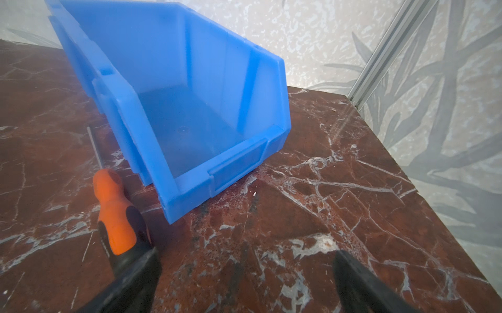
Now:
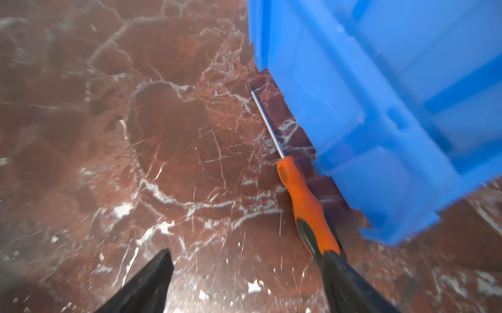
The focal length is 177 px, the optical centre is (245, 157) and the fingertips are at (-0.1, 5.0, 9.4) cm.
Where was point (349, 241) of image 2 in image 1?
[175, 245]
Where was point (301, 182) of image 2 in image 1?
[112, 187]
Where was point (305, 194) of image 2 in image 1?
[110, 197]
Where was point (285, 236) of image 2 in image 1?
[91, 260]
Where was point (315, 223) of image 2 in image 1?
[110, 219]
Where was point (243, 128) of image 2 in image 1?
[67, 158]
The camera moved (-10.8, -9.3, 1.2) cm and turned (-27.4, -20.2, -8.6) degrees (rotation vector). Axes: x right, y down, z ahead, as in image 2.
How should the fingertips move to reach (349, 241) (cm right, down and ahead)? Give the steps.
Same point in image 1: (175, 245)
Lens distortion: small
Without the rotation = (175, 245) rotated by (27.4, 20.2, 8.6) degrees = (240, 146)
Disparity in x = 240 - 349 = -109 px
Pixels from centre = 240 - 245 = -5 px
Depth = (focal length · move right - pixels from centre · move ahead) / disparity = (177 · (-10.8) - (-5) · 1.2) / (-109) = (-1911.6 - (-6)) / (-109) = -1905.6 / (-109) = 17.5 cm
Right of the camera ≈ 10.4 cm
Down from the camera ≈ 7.8 cm
From the fingertips = (right, down, depth) - fingertips = (10.4, 7.8, 17.5) - (-0.1, 5.0, 9.4) = (10.5, 2.8, 8.1) cm
Would the fingertips close on that exact spot? no
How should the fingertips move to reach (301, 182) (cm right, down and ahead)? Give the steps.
Same point in image 1: (112, 187)
Lens distortion: small
Without the rotation = (112, 187) rotated by (27.4, 20.2, 8.6) degrees = (191, 88)
Disparity in x = 191 - 301 = -110 px
Pixels from centre = 191 - 245 = -54 px
Depth = (focal length · move right - pixels from centre · move ahead) / disparity = (177 · (-10.8) - (-54) · 1.2) / (-110) = (-1911.6 - (-64.8)) / (-110) = -1846.8 / (-110) = 16.8 cm
Right of the camera = (x - centre x) · depth / focal length = (301 - 245) · 16.8 / 177 = 5.3 cm
Down from the camera = (y - centre y) · depth / focal length = (182 - 157) · 16.8 / 177 = 2.4 cm
From the fingertips = (right, down, depth) - fingertips = (5.3, 2.4, 16.8) - (-0.1, 5.0, 9.4) = (5.4, -2.6, 7.4) cm
Would the fingertips close on that exact spot? no
